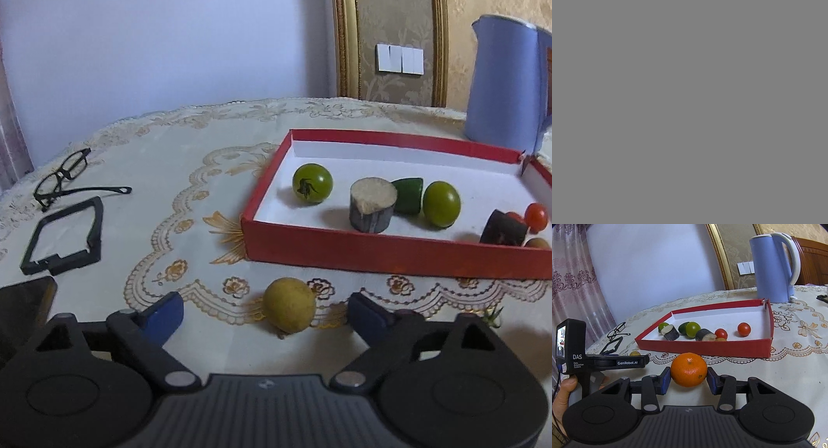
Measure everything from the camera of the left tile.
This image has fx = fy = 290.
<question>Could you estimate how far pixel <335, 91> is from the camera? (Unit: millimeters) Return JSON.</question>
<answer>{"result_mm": 842}</answer>
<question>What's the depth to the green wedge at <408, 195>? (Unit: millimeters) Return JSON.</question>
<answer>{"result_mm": 214}</answer>
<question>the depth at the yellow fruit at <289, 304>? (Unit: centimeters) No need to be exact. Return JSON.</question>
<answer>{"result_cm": 14}</answer>
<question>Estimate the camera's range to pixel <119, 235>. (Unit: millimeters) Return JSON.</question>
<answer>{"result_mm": 235}</answer>
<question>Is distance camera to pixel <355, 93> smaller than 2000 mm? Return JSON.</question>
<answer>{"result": true}</answer>
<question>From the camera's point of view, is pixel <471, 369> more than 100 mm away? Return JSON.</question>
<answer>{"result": false}</answer>
